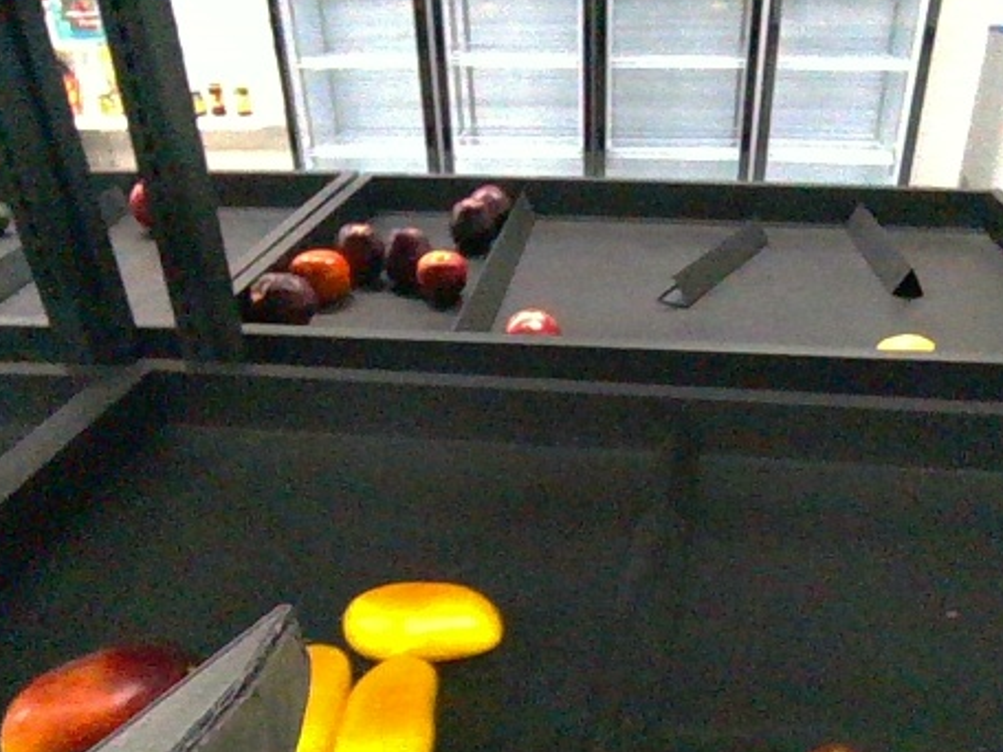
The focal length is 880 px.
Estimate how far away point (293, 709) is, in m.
0.095
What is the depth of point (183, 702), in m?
0.081
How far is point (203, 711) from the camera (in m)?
0.079
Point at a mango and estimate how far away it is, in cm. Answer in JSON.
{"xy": [436, 621], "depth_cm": 65.6}
